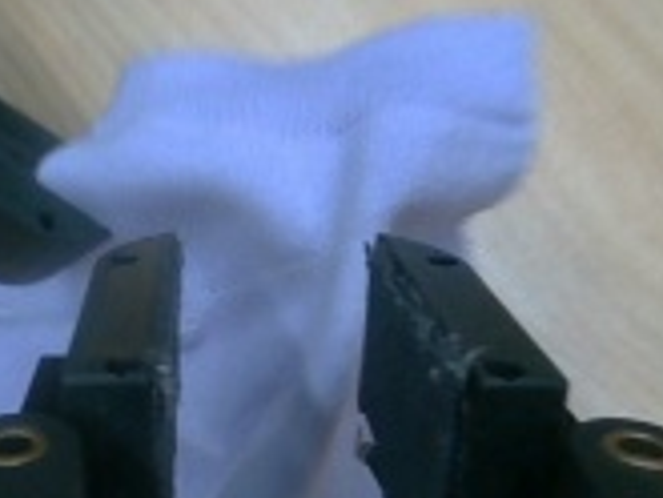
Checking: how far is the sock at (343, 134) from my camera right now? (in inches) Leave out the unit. 4.7
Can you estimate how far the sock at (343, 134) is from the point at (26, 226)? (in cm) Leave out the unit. 5.3
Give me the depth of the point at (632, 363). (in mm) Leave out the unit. 201
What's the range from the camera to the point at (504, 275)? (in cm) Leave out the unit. 20.7
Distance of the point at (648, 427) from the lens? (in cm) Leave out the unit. 7.7
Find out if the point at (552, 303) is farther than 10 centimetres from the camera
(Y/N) Y.
